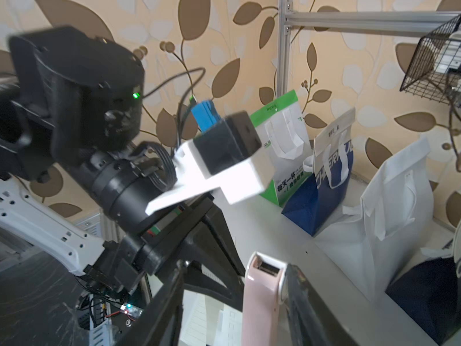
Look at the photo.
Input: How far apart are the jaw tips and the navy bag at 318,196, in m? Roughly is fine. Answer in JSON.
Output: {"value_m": 0.41}
